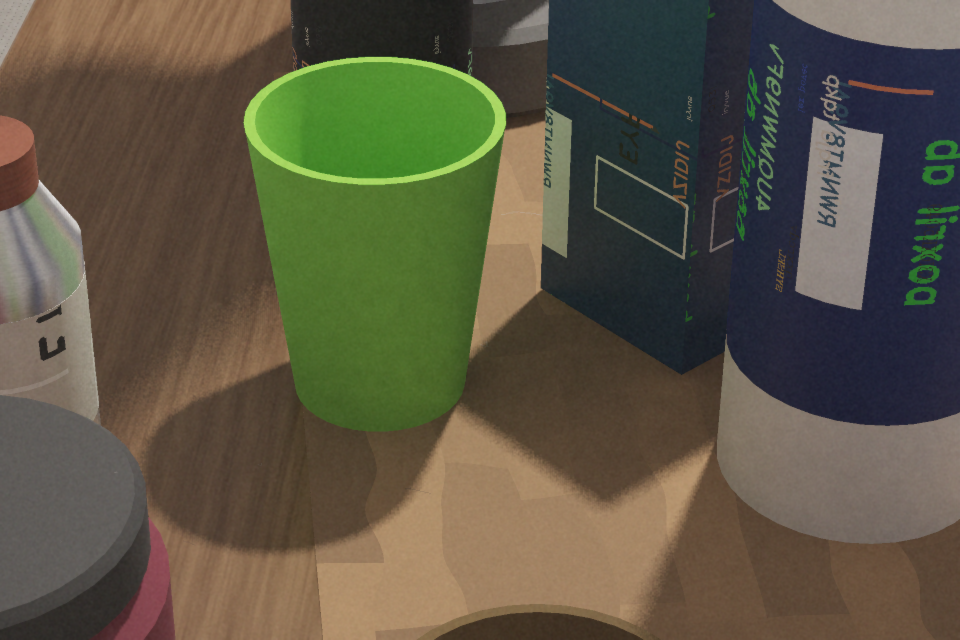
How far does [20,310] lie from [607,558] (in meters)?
0.169

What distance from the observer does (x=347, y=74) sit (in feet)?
2.156

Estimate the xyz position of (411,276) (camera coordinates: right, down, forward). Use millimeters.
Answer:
(-19, -12, 623)

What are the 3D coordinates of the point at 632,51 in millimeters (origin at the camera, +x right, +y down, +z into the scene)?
(43, -76, 644)

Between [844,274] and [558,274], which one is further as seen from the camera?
[558,274]

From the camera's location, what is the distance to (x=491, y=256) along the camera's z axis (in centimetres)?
73.7

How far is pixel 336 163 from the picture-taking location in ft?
2.191

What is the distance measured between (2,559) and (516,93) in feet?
1.425

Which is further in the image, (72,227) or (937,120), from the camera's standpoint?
(72,227)

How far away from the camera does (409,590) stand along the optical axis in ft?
1.972

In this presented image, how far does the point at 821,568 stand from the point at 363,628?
0.124 meters

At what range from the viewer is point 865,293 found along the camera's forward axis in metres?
0.574

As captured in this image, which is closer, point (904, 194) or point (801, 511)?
point (904, 194)

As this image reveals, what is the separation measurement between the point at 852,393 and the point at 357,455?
145 millimetres

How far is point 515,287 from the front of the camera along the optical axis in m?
0.722

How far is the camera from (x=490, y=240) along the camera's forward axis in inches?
29.34

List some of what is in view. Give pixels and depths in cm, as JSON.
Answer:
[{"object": "cup", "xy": [377, 241], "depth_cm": 61.2}]

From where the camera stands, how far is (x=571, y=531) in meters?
0.622
